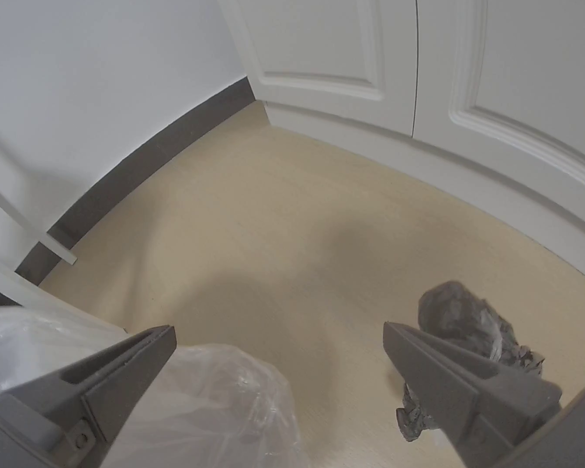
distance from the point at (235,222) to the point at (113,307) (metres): 0.308
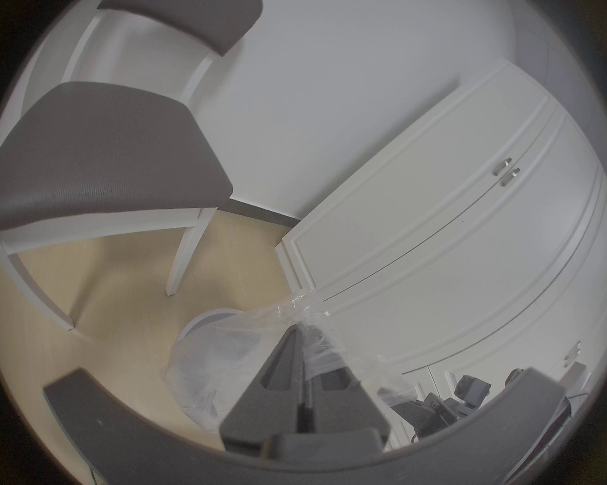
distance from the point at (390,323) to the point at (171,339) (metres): 0.706
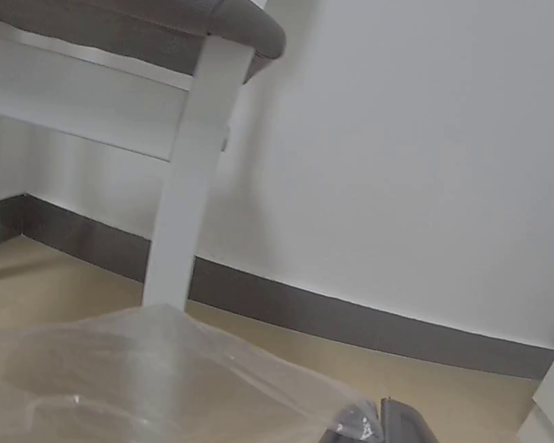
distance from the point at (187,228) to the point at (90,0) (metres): 0.126
